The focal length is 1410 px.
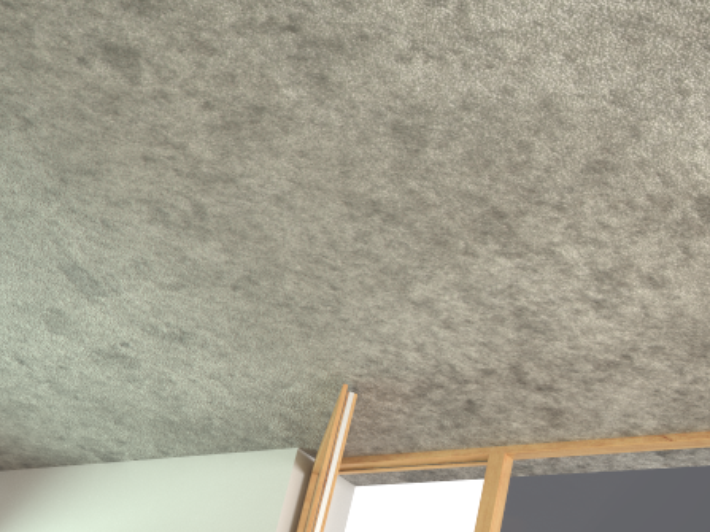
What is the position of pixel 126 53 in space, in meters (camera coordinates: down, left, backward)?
(-0.58, 0.62, -3.91)

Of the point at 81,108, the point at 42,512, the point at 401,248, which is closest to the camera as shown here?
the point at 81,108

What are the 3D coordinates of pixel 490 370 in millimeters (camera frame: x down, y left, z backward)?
(385, -496, -5142)

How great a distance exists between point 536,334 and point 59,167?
65.3 inches

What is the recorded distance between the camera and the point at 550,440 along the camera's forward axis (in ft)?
18.3

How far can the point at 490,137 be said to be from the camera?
386 centimetres

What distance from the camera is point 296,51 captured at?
3725 mm

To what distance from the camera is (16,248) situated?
5.13 meters

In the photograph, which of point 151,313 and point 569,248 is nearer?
point 569,248

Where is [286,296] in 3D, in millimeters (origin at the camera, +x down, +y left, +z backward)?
(106, 236, -4981)

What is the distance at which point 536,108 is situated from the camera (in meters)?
3.69

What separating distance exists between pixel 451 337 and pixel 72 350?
5.63ft

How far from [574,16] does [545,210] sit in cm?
89

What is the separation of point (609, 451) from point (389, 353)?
98 cm

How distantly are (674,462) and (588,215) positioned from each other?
154 centimetres

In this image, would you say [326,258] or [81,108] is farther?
[326,258]

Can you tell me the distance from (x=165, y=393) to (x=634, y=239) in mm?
2568

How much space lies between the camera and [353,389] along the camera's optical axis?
557 centimetres

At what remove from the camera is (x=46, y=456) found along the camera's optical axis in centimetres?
711

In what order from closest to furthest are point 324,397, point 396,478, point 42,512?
1. point 324,397
2. point 396,478
3. point 42,512

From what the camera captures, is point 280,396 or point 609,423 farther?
point 280,396

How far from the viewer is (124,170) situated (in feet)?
14.7

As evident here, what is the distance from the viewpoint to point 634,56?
11.2ft
